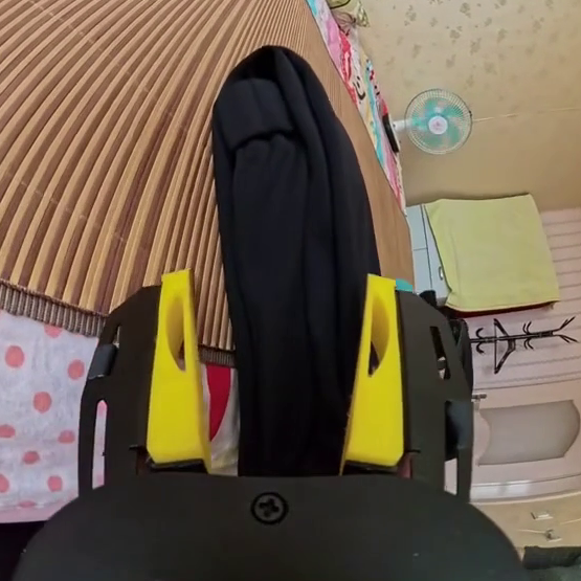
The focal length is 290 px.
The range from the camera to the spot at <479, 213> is 215.3 centimetres.
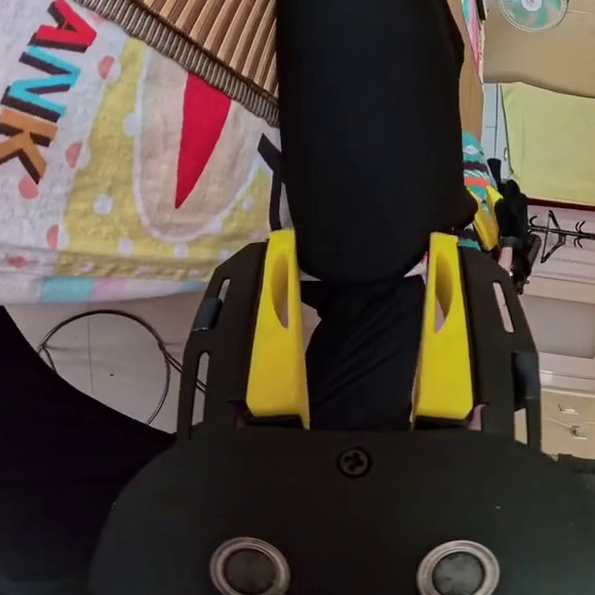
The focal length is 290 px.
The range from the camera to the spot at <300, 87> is 12.5 centimetres.
